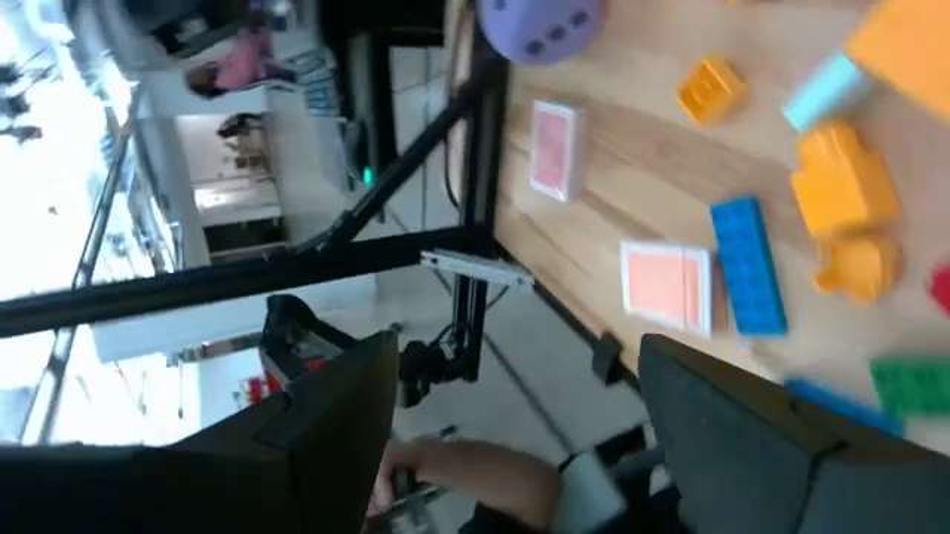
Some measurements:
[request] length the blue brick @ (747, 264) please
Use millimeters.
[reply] 94 millimeters
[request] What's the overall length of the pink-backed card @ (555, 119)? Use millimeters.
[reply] 92 millimeters
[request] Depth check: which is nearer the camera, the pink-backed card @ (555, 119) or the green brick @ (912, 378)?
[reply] The green brick
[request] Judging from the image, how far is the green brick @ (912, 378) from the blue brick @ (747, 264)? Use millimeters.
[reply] 110 millimeters
